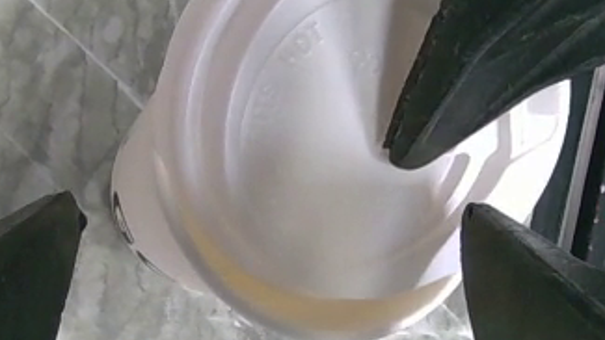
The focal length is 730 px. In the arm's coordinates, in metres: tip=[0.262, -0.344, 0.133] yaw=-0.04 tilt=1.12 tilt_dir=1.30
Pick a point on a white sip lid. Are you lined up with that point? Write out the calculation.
White sip lid: pixel (291, 214)
Spot straight below the gripper: (266, 217)
Gap right in the picture ≈ 0.002 m
Gap up in the picture ≈ 0.000 m
Picture right, in the arm's axes = (cos(yaw), sin(yaw)) = (cos(-0.04), sin(-0.04)) = (0.999, -0.040)
Picture up, in the arm's axes = (-sin(yaw), cos(yaw)) = (0.040, 0.999)
Move = gap right × picture right + gap up × picture up = 0.002 × (0.999, -0.040) + 0.000 × (0.040, 0.999) = (0.002, 0.000) m
New position = tip + move = (0.262, -0.344) + (0.002, 0.000) = (0.264, -0.344) m
Distance to move = √(0.002² + 0.000²) = 0.002 m
Lined up (within 0.02 m)? 0.002 < 0.02, so yes
